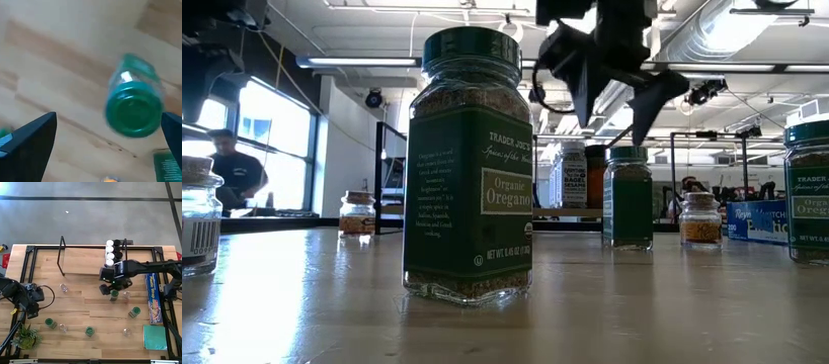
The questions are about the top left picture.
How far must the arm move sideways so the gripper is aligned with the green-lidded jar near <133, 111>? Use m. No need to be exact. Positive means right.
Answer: 0.02
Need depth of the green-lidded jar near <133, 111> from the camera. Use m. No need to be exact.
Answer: 0.12
